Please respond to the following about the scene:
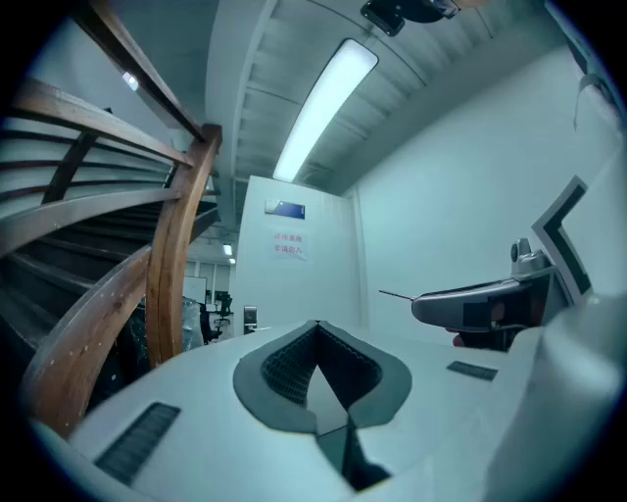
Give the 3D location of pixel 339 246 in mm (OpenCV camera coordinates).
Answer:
(180, -21, 1092)

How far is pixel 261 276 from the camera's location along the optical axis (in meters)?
0.82

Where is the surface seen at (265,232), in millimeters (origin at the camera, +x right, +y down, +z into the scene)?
(-312, -102, 887)

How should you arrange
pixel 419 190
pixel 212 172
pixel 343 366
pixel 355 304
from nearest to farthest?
pixel 343 366, pixel 419 190, pixel 355 304, pixel 212 172

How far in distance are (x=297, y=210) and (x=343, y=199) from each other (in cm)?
45.0

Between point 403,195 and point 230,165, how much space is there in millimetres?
1473

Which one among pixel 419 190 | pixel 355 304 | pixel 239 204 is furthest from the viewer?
pixel 239 204

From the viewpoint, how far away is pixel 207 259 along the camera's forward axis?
3566mm

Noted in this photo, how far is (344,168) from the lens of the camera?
4.631 feet

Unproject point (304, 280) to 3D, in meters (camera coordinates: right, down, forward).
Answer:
(-0.071, 0.201, 0.925)

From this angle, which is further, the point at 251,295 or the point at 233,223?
the point at 233,223

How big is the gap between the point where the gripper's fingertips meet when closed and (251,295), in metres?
0.79

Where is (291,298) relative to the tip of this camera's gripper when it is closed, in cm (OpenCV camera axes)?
(-15.2, 24.5, 75.5)

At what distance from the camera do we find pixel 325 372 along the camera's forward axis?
0.290ft

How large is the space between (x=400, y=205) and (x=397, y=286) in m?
0.51

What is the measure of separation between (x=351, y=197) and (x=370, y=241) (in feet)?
1.54

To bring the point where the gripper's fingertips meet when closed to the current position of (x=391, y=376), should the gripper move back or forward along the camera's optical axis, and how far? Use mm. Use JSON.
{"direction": "back", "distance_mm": 63}

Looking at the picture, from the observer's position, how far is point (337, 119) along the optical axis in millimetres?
973

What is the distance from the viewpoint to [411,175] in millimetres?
777

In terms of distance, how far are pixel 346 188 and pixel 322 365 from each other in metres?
1.47

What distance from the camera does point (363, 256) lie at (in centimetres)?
109.1

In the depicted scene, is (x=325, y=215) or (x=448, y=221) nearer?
(x=448, y=221)

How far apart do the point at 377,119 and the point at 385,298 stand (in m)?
1.44

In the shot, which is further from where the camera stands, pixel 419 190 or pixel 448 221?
pixel 419 190

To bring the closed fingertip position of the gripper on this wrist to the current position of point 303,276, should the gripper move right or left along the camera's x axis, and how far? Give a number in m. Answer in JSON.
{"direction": "left", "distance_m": 0.085}

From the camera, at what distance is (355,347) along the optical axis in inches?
2.77

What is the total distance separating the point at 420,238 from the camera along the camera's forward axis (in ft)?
2.38
